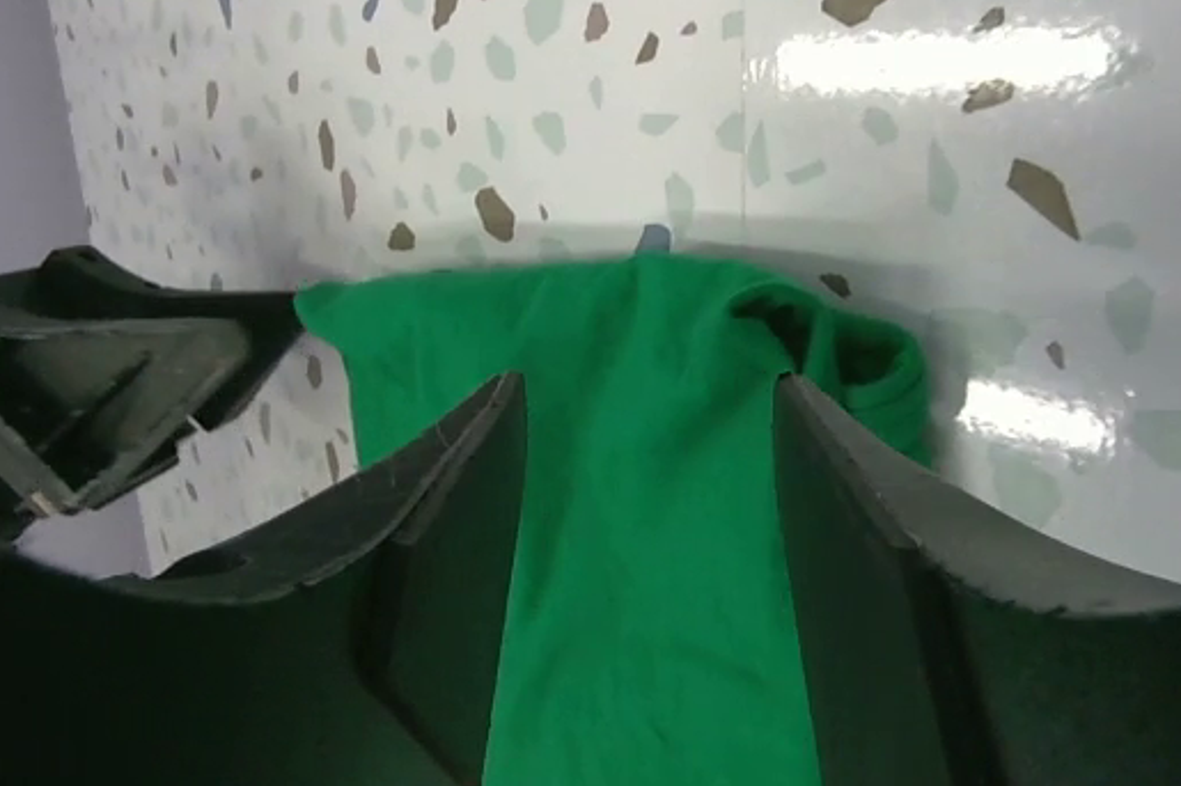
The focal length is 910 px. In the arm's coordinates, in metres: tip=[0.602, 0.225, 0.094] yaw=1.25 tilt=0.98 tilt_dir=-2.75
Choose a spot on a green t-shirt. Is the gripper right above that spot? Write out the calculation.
Green t-shirt: at (650, 697)
Spot straight below the gripper: (836, 325)
Error right in the image ≈ -0.044 m
Error up in the image ≈ -0.105 m
Image right, in the arm's axes = (cos(yaw), sin(yaw)) = (cos(1.25), sin(1.25)) = (0.315, 0.949)
Image up, in the arm's axes = (-sin(yaw), cos(yaw)) = (-0.949, 0.315)
Move = error right * image right + error up * image up = -0.044 * (0.315, 0.949) + (-0.105) * (-0.949, 0.315) = (0.086, -0.075) m
New position = tip + move = (0.602, 0.225) + (0.086, -0.075) = (0.688, 0.150) m
Length of the move = sqrt(0.086^2 + (-0.075)^2) = 0.114 m
Lined up (within 0.02 m)? 0.114 >= 0.02, so no
